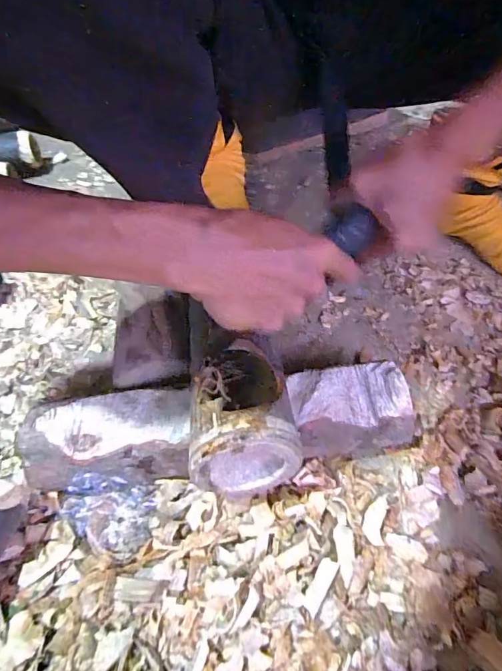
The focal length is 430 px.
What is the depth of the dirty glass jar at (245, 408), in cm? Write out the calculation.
Edge pixels: (240, 336), (240, 499)
True size: about 11.5 cm
Size in pixels = 499 - 336 = 163 px
Distance = focal length * true size / size in pixels = 430 * 11.5 / 163 = 30.3 cm
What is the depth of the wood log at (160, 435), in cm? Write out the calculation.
Edge pixels: (17, 450), (413, 405)
True size: about 33.8 cm
Size in pixels = sqrt((413 - 17)^2 + (450 - 405)^2) = 399 px
Distance = focal length * true size / size in pixels = 430 * 33.8 / 399 = 36.4 cm
